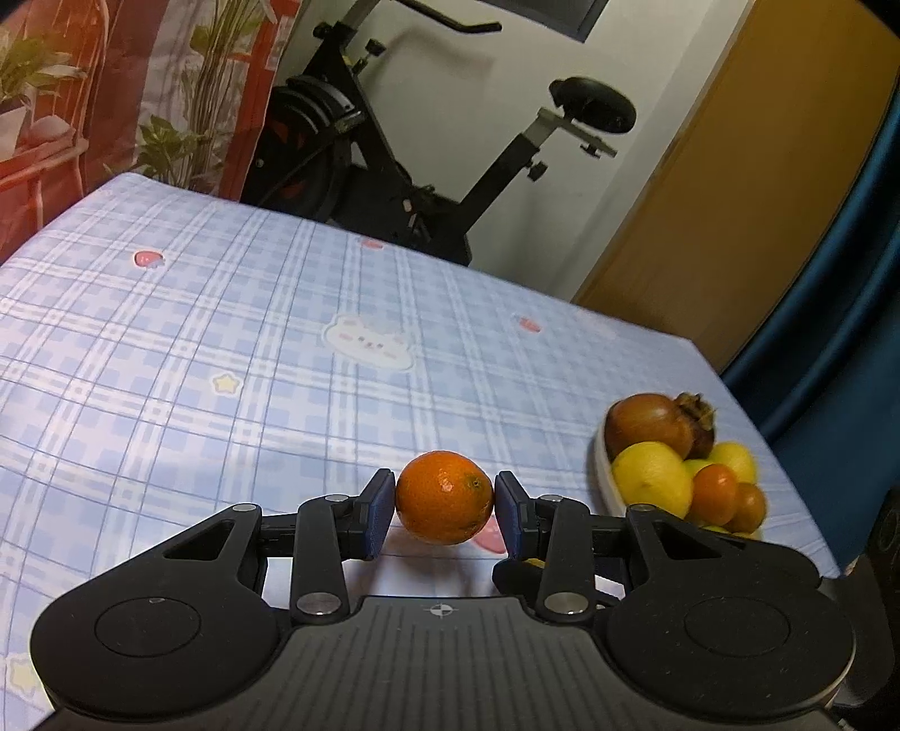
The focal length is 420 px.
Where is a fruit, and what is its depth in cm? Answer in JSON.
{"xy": [648, 473], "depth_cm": 22.3}
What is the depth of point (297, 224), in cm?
38.0
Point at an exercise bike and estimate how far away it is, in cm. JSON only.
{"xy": [304, 174], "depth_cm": 99.3}
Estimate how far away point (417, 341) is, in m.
0.311
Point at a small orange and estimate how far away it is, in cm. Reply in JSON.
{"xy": [445, 496], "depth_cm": 13.8}
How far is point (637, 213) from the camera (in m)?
0.580
